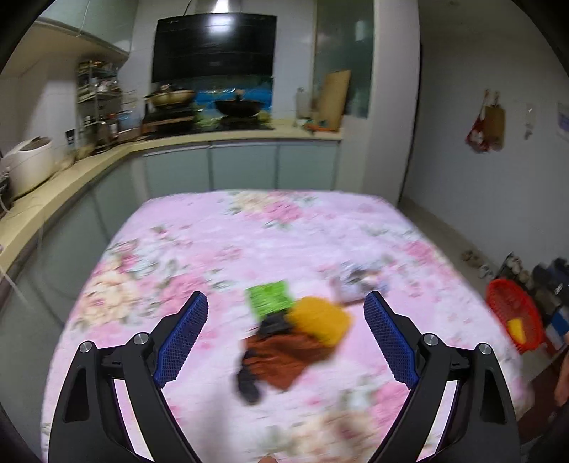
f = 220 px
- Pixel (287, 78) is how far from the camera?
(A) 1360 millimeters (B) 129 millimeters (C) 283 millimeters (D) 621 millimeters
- (A)
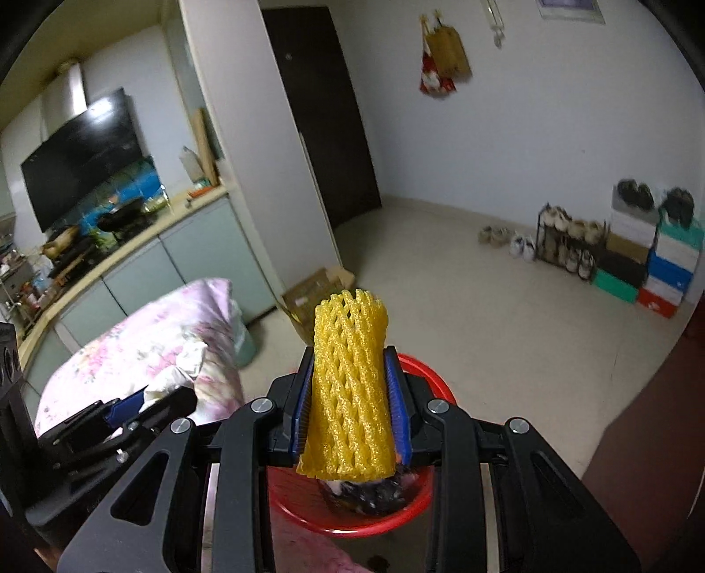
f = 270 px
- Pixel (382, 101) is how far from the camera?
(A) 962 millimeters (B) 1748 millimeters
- (B)
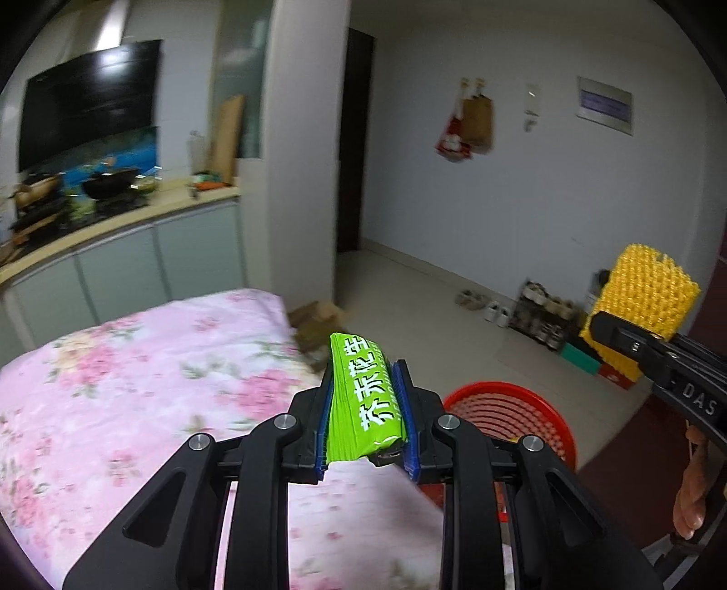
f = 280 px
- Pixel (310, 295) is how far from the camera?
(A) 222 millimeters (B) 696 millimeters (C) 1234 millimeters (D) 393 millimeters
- (C)
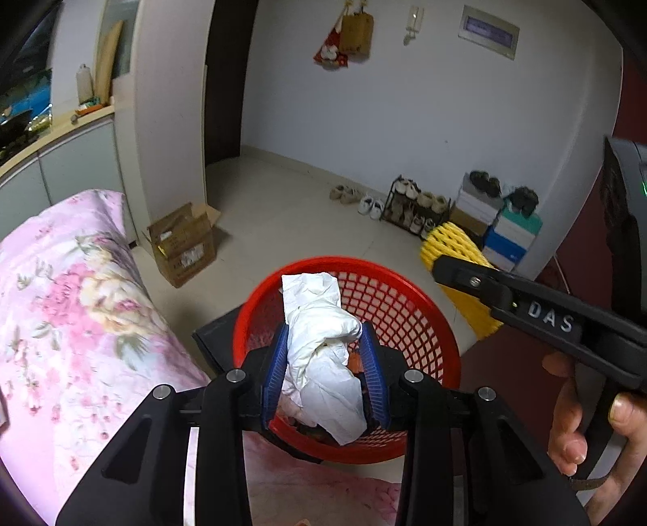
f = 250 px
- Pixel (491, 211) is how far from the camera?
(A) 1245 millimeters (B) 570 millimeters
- (A)
